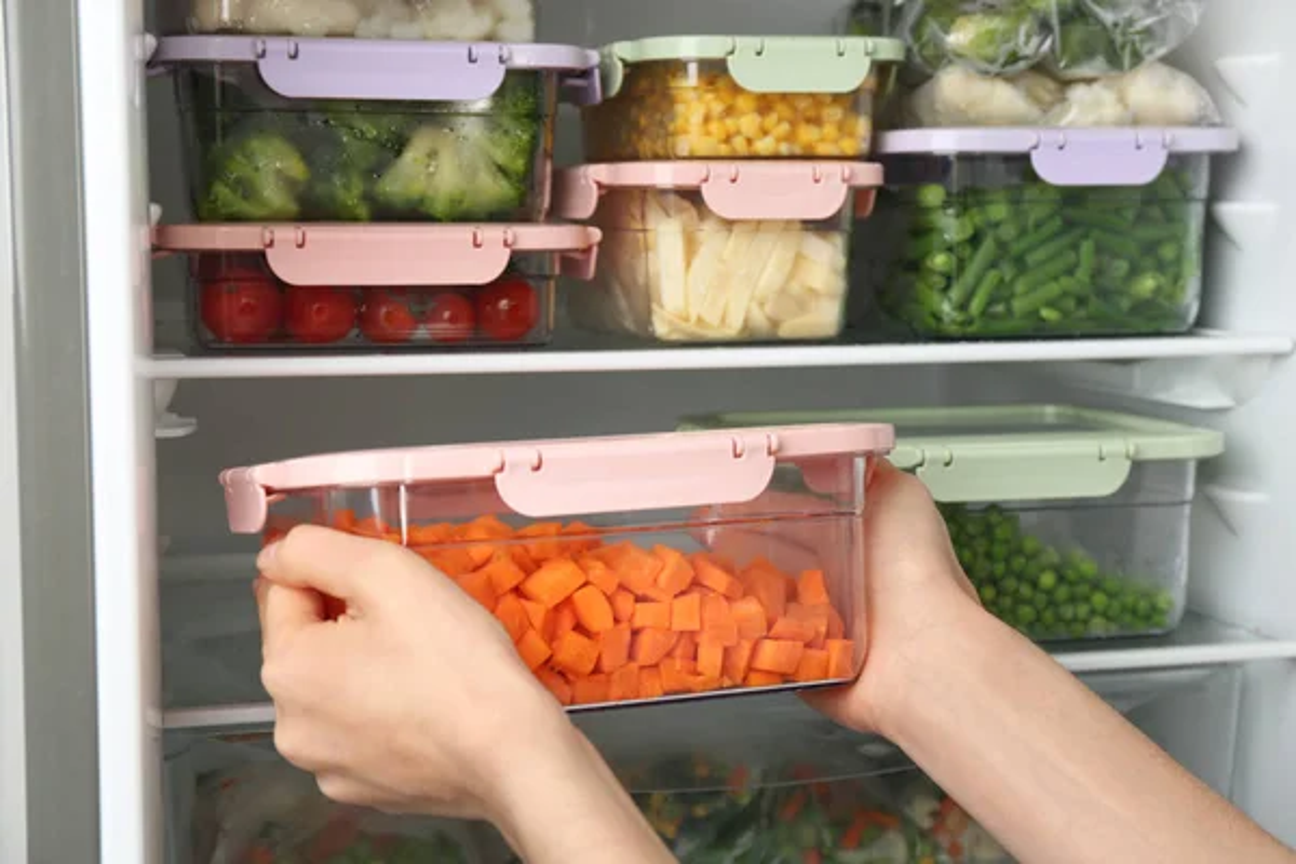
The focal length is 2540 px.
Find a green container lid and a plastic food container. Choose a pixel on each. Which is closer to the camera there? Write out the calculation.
Green container lid: pixel (1009, 446), depth ≈ 99.0 cm
Plastic food container: pixel (623, 549), depth ≈ 82.1 cm
Compare the depths: 82.1 < 99.0
Closer to the camera: plastic food container
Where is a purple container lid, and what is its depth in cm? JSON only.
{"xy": [387, 68], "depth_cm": 91.7}
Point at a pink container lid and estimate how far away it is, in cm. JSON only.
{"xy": [564, 469], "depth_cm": 80.6}
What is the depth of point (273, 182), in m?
0.92
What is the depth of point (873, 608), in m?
0.84
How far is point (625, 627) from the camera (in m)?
0.81
